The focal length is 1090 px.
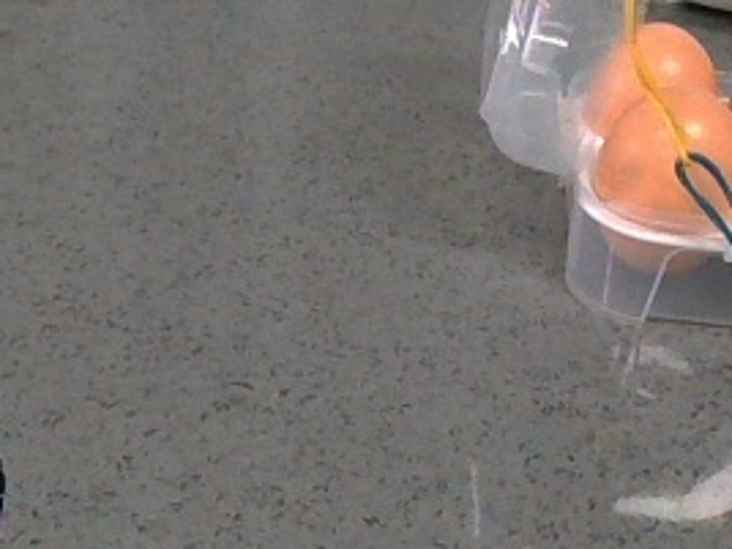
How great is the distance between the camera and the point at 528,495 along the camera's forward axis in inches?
10.37

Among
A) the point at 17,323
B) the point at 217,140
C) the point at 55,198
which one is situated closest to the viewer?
the point at 17,323

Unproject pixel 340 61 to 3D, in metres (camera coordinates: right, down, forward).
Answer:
(-0.011, -0.091, 0.465)

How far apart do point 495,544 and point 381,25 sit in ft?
1.02

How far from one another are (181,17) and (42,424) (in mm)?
273

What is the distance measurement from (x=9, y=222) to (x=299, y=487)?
0.15m

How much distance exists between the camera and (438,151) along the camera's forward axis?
40.3 centimetres

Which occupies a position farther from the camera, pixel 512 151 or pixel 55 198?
pixel 55 198

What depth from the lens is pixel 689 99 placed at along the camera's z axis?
12.19 inches

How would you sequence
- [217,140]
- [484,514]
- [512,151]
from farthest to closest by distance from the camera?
1. [217,140]
2. [512,151]
3. [484,514]

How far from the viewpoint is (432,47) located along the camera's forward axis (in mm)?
485

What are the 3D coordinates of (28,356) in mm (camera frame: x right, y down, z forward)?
(-91, 22, 294)

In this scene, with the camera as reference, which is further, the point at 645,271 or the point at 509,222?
the point at 509,222

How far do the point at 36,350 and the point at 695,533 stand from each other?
0.18 m

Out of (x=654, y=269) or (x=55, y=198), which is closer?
(x=654, y=269)

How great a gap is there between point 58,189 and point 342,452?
155mm

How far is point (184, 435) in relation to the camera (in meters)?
0.27

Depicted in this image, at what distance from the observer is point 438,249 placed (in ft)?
1.14

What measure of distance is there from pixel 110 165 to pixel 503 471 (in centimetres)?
18.9

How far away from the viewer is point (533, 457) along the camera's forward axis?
0.899 feet

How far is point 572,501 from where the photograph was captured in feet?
0.86

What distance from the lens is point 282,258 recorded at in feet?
1.11

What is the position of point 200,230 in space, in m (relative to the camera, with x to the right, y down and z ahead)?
(-0.053, -0.014, 0.351)
